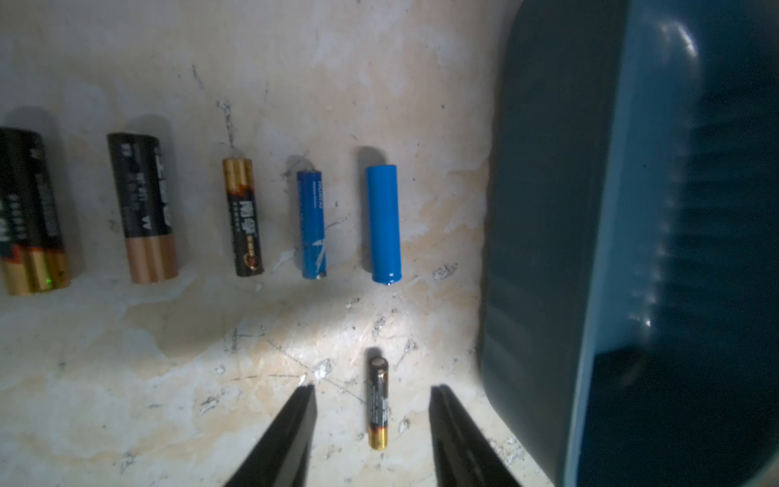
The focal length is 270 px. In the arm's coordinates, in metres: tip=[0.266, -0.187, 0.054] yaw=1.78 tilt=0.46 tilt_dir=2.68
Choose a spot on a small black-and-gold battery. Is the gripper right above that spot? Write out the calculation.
Small black-and-gold battery: pixel (376, 404)
Where the gripper would land: (355, 342)
Gap right in the picture ~ 0.009 m
Gap up in the picture ~ -0.027 m
Picture right, in the arm's axes = (cos(yaw), sin(yaw)) = (cos(1.78), sin(1.78)) = (-0.208, 0.978)
Picture up, in the arm's axes = (-sin(yaw), cos(yaw)) = (-0.978, -0.208)
Move = gap right * picture right + gap up * picture up = 0.009 * (-0.208, 0.978) + (-0.027) * (-0.978, -0.208) = (0.025, 0.014) m
Goal = tip + move = (0.266, -0.187) + (0.025, 0.014) = (0.291, -0.173) m
Length of the move = sqrt(0.025**2 + 0.014**2) = 0.029 m
Lined up (within 0.02 m)? 0.029 >= 0.02, so no
